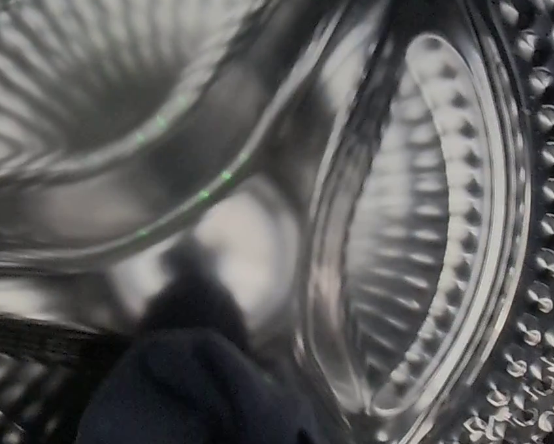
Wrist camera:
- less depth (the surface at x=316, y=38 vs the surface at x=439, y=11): the surface at x=316, y=38
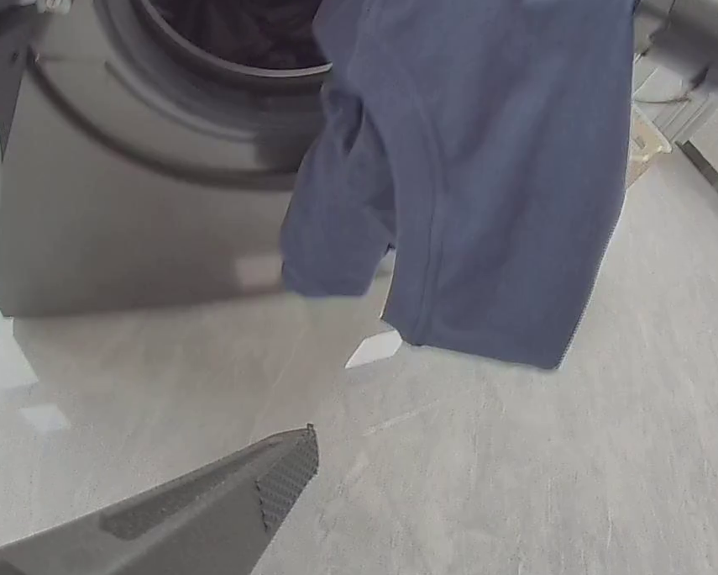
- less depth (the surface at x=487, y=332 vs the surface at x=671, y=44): the surface at x=671, y=44
